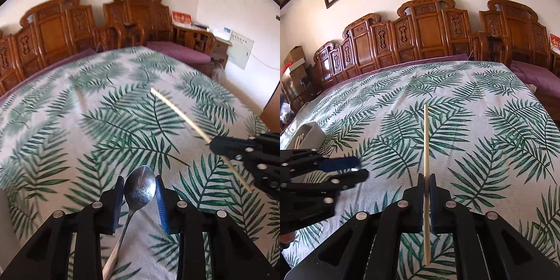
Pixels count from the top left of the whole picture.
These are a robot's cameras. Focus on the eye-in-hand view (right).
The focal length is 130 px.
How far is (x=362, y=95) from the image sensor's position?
412 mm

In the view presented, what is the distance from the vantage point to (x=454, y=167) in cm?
16.4

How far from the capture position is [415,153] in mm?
195

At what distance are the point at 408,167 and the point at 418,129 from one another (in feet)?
0.246

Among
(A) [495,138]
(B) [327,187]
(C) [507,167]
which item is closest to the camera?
(B) [327,187]

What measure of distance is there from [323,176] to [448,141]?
24.5cm

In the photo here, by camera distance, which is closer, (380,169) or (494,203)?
(494,203)

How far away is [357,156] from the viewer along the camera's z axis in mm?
217

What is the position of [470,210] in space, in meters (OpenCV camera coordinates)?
(0.055, 0.076, 0.122)

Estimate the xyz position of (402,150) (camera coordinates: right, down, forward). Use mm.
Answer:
(-27, 16, 203)

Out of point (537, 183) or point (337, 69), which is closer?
point (537, 183)

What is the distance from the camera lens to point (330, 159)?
0.144m

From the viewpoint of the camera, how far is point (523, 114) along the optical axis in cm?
19.8

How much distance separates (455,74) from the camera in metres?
0.370

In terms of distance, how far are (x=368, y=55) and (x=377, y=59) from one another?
12.6cm

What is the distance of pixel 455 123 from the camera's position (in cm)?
21.9

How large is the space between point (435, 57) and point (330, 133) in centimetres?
105.9

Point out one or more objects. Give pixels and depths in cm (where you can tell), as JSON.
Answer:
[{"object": "chopstick", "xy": [426, 150], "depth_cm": 14.7}, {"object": "grey holder", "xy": [309, 134]}]
